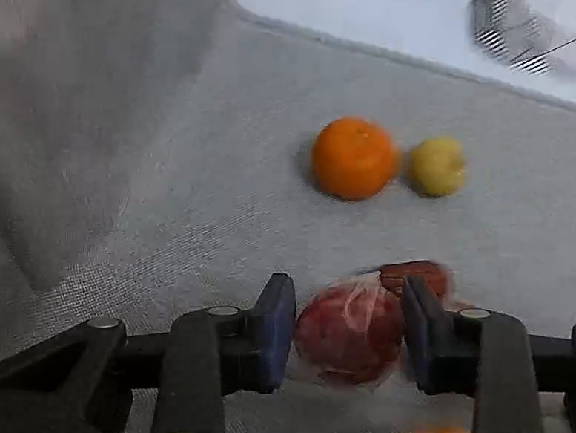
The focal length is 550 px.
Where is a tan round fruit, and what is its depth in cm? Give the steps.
Location: (435, 162)
Opposite edges: (435, 136), (439, 196)
Size in pixels = √((439 - 435)² + (196 - 136)²) = 60 px
True size ≈ 2.8 cm
Distance = focal length · true size / size in pixels = 550 · 2.8 / 60 = 25.7 cm
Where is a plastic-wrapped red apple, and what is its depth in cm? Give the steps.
Location: (349, 333)
Opposite edges: (311, 365), (397, 298)
Size in pixels = √((397 - 311)² + (365 - 298)²) = 109 px
True size ≈ 2.8 cm
Distance = focal length · true size / size in pixels = 550 · 2.8 / 109 = 14.1 cm
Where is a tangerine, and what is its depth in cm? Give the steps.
Location: (353, 155)
Opposite edges: (311, 158), (397, 158)
Size in pixels = 397 - 311 = 86 px
True size ≈ 3.8 cm
Distance = focal length · true size / size in pixels = 550 · 3.8 / 86 = 24.3 cm
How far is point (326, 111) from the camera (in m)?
0.283
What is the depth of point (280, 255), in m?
0.218
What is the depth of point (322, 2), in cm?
34.6
